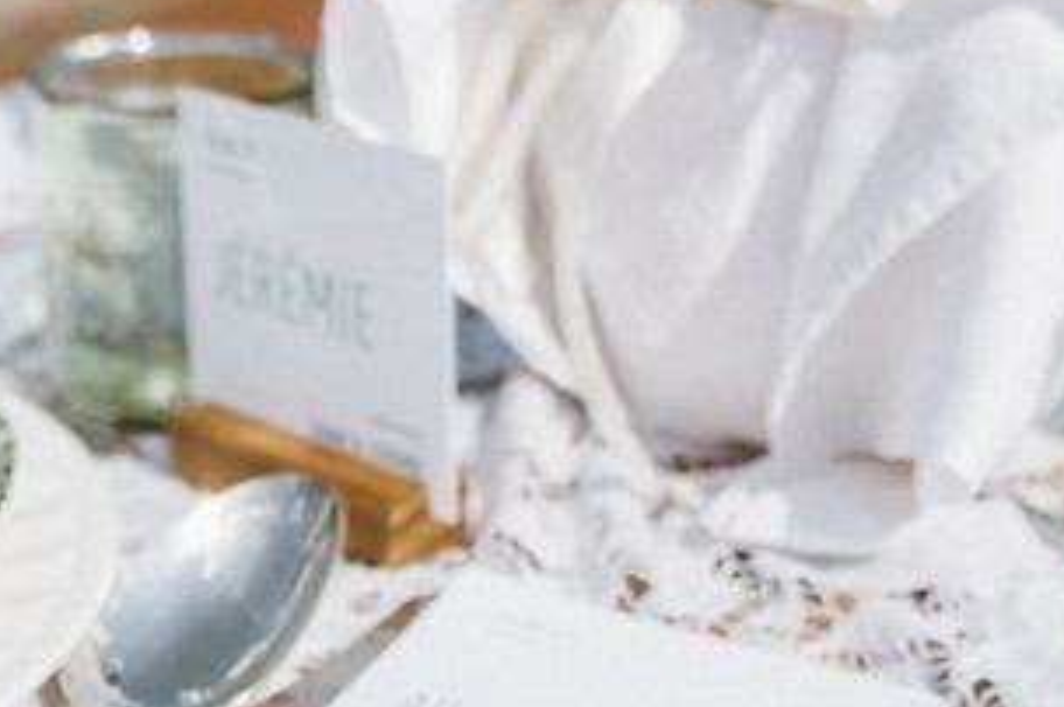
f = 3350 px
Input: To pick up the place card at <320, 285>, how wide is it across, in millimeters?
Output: About 58 millimeters, judging by the image.
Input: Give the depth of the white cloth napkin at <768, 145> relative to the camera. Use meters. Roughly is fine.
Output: Looks like 0.68 meters.
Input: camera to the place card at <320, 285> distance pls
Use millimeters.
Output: Close to 687 millimeters.
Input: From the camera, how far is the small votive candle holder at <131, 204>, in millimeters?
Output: Roughly 726 millimeters from the viewpoint.
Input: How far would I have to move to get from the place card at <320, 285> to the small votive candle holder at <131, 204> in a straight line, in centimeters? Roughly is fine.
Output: Roughly 6 centimeters.
